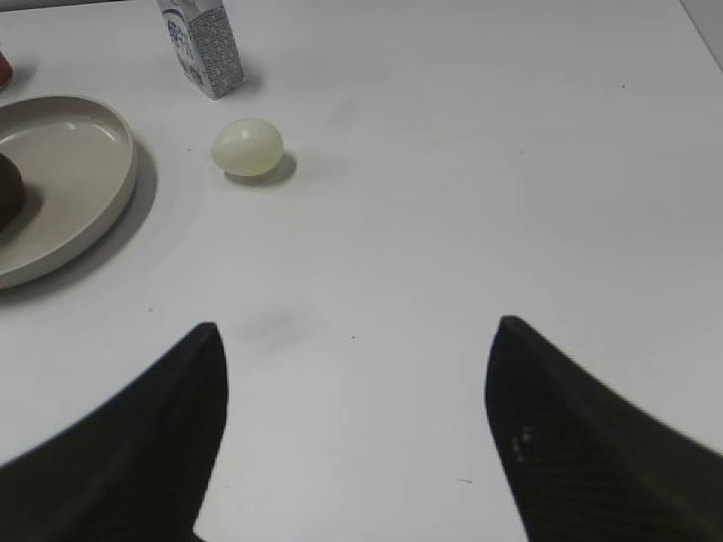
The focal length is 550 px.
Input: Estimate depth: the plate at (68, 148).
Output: about 44.8 cm
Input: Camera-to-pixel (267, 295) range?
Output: about 35.3 cm
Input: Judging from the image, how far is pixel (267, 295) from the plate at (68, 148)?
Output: about 22.8 cm
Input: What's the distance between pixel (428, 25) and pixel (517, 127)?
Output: about 15.2 cm
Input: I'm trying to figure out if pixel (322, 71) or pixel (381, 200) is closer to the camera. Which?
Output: pixel (381, 200)
